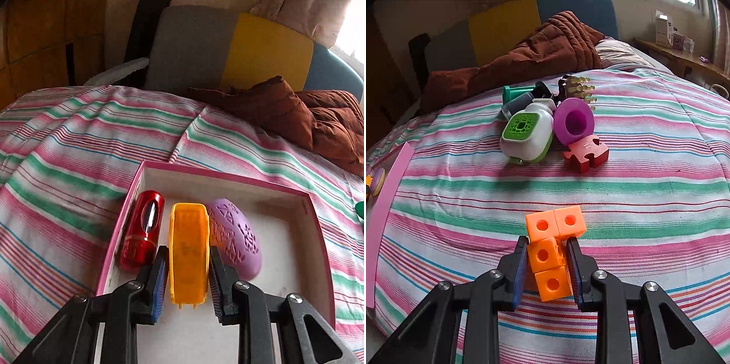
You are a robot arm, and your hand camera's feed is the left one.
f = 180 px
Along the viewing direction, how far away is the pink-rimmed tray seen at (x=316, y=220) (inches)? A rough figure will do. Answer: It's roughly 6 inches from the lens.
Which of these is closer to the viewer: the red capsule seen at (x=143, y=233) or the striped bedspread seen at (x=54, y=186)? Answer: The red capsule is the nearer one.
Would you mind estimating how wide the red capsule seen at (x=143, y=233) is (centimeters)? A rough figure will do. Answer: About 3 centimeters across.
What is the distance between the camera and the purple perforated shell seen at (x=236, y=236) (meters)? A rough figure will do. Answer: About 0.13 meters.
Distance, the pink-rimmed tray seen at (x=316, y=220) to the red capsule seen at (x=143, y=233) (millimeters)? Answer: 168 millimeters
